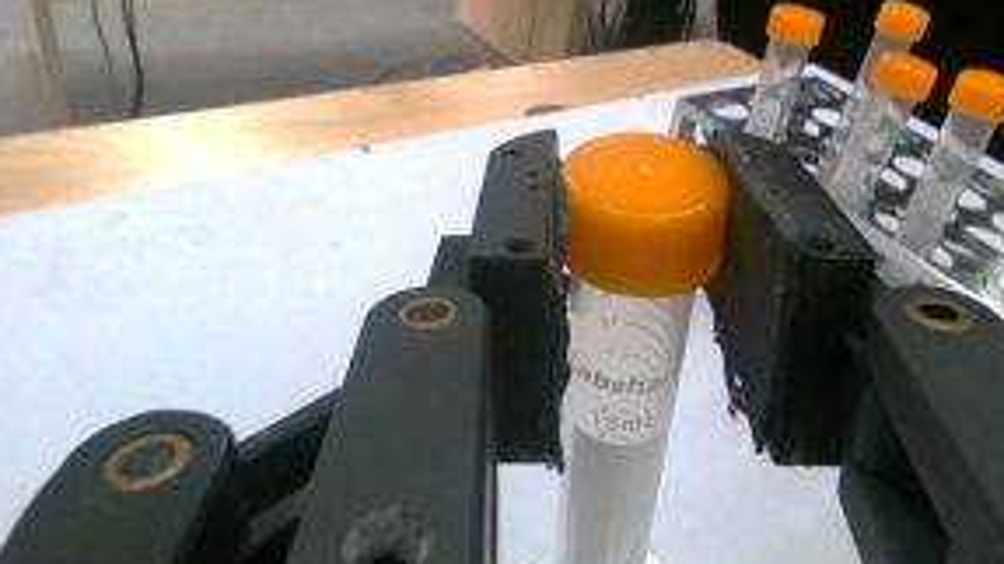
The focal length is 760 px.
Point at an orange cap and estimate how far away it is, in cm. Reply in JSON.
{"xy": [652, 260], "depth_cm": 8.4}
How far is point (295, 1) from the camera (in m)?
2.377
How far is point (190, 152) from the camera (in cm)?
40.8
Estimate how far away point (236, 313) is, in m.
0.289
